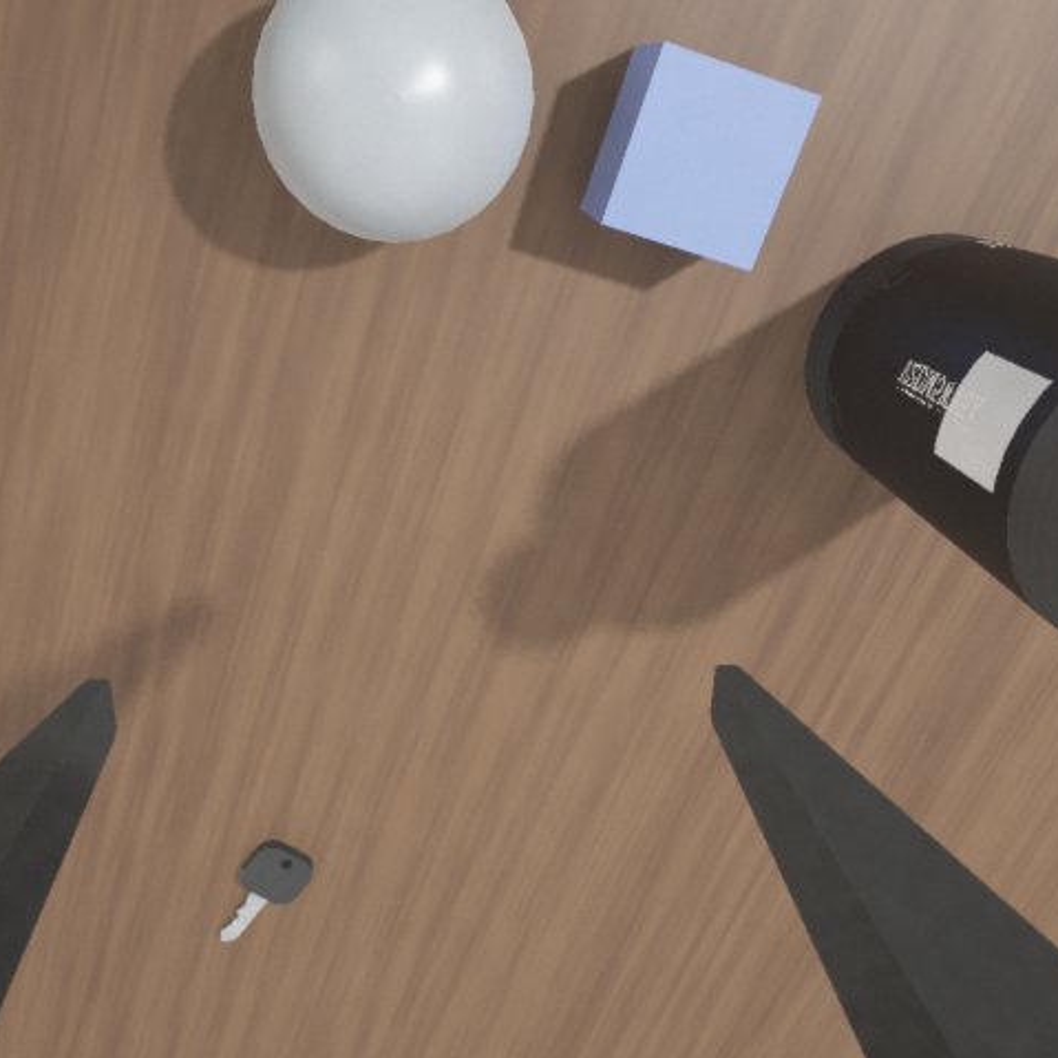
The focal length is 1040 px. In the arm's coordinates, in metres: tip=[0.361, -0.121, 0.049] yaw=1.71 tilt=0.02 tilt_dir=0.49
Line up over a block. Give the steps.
Block: at (699, 153)
Where the gripper would land: (407, 400)
Error right in the image: about 0.062 m
Error up in the image: about 0.061 m
Image right, in the arm's axes = (cos(yaw), sin(yaw)) = (cos(1.71), sin(1.71)) = (-0.139, 0.990)
Image up, in the arm's axes = (-sin(yaw), cos(yaw)) = (-0.990, -0.139)
Move = error right * image right + error up * image up = 0.062 * (-0.139, 0.990) + 0.061 * (-0.990, -0.139) = (-0.069, 0.053) m
Target = tip + move = (0.361, -0.121) + (-0.069, 0.053) = (0.292, -0.068) m
Distance to move = sqrt((-0.069)^2 + 0.053^2) = 0.087 m
Lined up before moving (within 0.02 m)? 0.087 >= 0.02, so no
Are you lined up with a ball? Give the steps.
Ball: at (394, 109)
Where the gripper would land: (407, 400)
Error right in the image: about -0.001 m
Error up in the image: about 0.071 m
Image right, in the arm's axes = (cos(yaw), sin(yaw)) = (cos(1.71), sin(1.71)) = (-0.139, 0.990)
Image up, in the arm's axes = (-sin(yaw), cos(yaw)) = (-0.990, -0.139)
Move = error right * image right + error up * image up = -0.001 * (-0.139, 0.990) + 0.071 * (-0.990, -0.139) = (-0.070, -0.011) m
Target = tip + move = (0.361, -0.121) + (-0.070, -0.011) = (0.291, -0.132) m
Distance to move = sqrt((-0.070)^2 + (-0.011)^2) = 0.071 m
Lined up (within 0.02 m)? 0.071 >= 0.02, so no
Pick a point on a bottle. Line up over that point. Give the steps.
Bottle: at (1010, 422)
Where the gripper would land: (407, 400)
Error right in the image: about 0.105 m
Error up in the image: about 0.021 m (measured in the arm's xy plane; from this camera angle, the point appears below the landing spot)
Image right, in the arm's axes = (cos(yaw), sin(yaw)) = (cos(1.71), sin(1.71)) = (-0.139, 0.990)
Image up, in the arm's axes = (-sin(yaw), cos(yaw)) = (-0.990, -0.139)
Move = error right * image right + error up * image up = 0.105 * (-0.139, 0.990) + 0.021 * (-0.990, -0.139) = (-0.035, 0.101) m
Target = tip + move = (0.361, -0.121) + (-0.035, 0.101) = (0.326, -0.020) m
Distance to move = sqrt((-0.035)^2 + 0.101^2) = 0.107 m
Lined up before moving (within 0.02 m)? 0.107 >= 0.02, so no
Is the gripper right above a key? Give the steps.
Key: at (268, 882)
Where the gripper would land: (407, 400)
Error right in the image: about -0.046 m
Error up in the image: about -0.152 m
Image right, in the arm's axes = (cos(yaw), sin(yaw)) = (cos(1.71), sin(1.71)) = (-0.139, 0.990)
Image up, in the arm's axes = (-sin(yaw), cos(yaw)) = (-0.990, -0.139)
Move = error right * image right + error up * image up = -0.046 * (-0.139, 0.990) + (-0.152) * (-0.990, -0.139) = (0.157, -0.024) m
Target = tip + move = (0.361, -0.121) + (0.157, -0.024) = (0.518, -0.145) m
Distance to move = sqrt(0.157^2 + (-0.024)^2) = 0.159 m
Lined up (within 0.02 m)? 0.159 >= 0.02, so no
